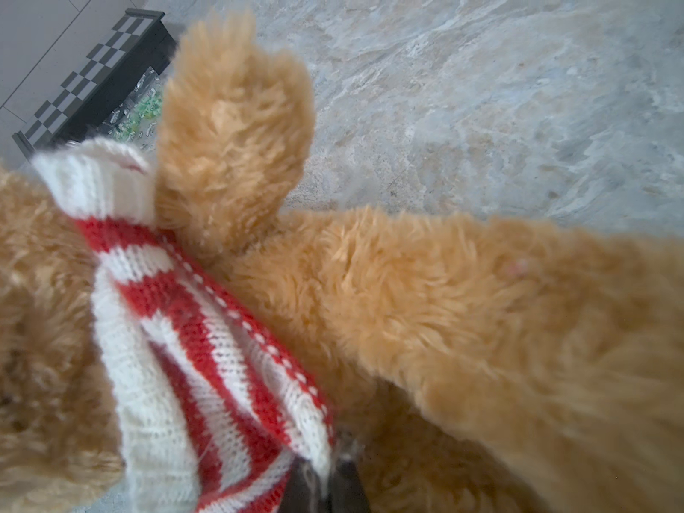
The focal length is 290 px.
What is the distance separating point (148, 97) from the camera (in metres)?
0.36

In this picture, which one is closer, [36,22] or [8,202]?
[8,202]

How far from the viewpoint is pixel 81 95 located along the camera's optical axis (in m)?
0.36

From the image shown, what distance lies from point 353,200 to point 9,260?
0.18m

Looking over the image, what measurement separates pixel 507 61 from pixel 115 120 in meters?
0.44

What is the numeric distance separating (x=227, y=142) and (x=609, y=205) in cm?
19.2

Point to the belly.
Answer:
(499, 311)

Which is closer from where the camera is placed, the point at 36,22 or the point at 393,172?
the point at 393,172

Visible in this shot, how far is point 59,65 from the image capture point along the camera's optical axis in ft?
1.65

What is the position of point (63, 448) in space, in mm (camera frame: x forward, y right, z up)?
(74, -82, -53)

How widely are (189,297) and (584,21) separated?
0.973 ft

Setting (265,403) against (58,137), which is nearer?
(265,403)

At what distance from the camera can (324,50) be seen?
302mm

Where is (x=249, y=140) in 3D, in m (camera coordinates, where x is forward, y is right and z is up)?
(0.088, -0.029, 0.033)

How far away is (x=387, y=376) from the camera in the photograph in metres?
0.09

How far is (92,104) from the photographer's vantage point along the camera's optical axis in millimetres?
356

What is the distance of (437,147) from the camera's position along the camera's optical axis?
0.697 ft

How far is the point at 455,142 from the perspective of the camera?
21.0 cm
